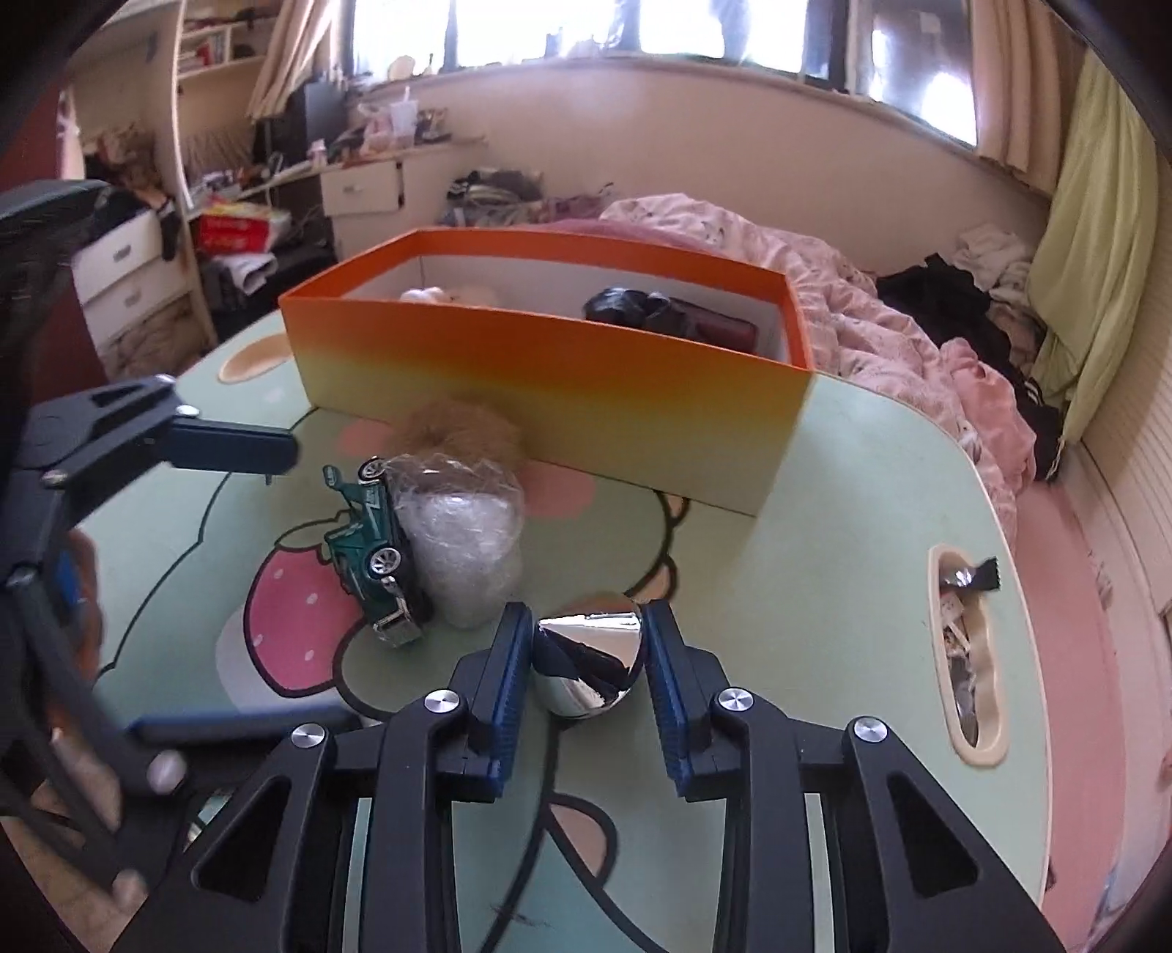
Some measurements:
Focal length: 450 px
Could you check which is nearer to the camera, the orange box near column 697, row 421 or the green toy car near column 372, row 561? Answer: green toy car
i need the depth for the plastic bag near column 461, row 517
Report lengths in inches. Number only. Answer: 4.8
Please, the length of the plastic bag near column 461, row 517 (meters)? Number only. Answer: 0.051
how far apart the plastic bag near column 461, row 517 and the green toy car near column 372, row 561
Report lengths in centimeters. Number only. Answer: 2.9
